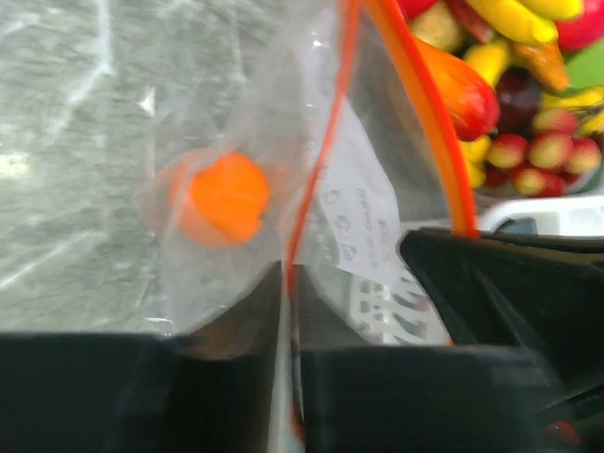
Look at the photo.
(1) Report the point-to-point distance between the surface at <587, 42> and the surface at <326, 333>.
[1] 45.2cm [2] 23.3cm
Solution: [1] 45.2cm
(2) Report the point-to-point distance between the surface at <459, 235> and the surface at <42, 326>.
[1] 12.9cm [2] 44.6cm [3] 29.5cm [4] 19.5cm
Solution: [3] 29.5cm
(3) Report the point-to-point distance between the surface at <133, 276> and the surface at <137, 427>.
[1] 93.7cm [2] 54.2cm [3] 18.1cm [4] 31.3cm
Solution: [4] 31.3cm
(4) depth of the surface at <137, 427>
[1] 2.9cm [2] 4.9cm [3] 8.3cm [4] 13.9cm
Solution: [1] 2.9cm
